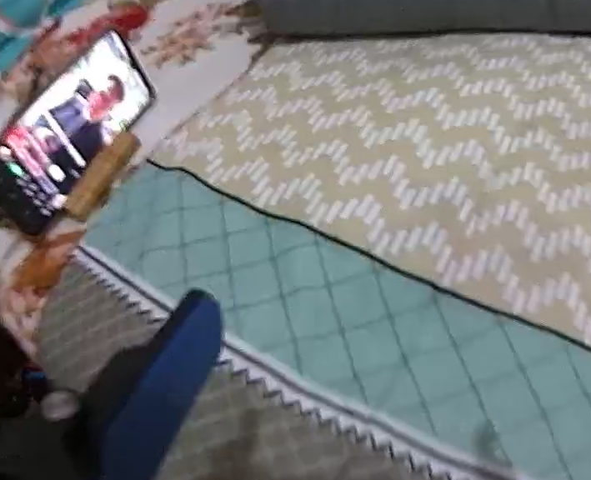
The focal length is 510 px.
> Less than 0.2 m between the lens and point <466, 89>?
No
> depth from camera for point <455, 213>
Roughly 0.292 m from the viewpoint.
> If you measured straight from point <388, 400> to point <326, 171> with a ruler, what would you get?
Roughly 0.156 m.
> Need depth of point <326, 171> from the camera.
It's about 0.333 m away.
